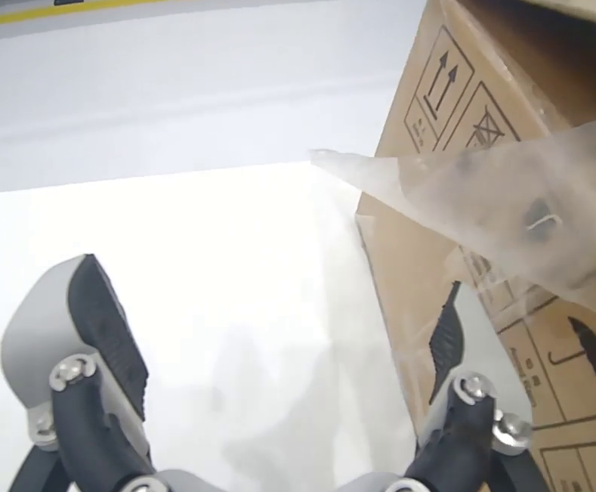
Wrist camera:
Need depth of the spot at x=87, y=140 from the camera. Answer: 44.9 inches.
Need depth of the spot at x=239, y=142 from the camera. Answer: 46.6 inches.
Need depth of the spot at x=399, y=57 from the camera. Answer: 60.3 inches.
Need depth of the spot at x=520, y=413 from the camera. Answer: 3.3 inches.
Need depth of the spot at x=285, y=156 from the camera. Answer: 45.8 inches.
